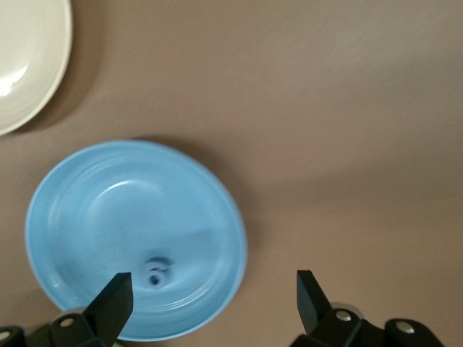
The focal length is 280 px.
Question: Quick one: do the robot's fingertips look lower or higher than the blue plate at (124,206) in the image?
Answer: lower

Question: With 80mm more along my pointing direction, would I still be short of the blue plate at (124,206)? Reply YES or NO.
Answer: YES

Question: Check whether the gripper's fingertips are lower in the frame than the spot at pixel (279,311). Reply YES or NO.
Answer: NO

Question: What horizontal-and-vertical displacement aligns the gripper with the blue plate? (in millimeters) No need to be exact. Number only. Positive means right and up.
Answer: (-90, 18)

